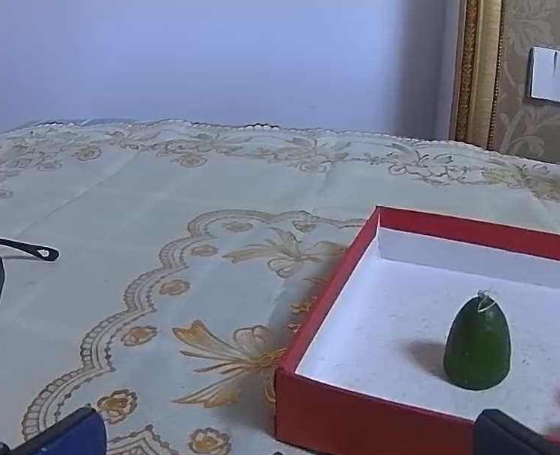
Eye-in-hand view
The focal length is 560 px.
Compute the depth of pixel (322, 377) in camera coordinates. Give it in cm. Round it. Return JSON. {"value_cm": 24}
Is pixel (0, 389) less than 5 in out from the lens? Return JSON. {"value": false}
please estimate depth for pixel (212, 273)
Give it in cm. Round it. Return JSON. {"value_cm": 33}
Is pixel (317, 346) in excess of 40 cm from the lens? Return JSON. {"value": false}
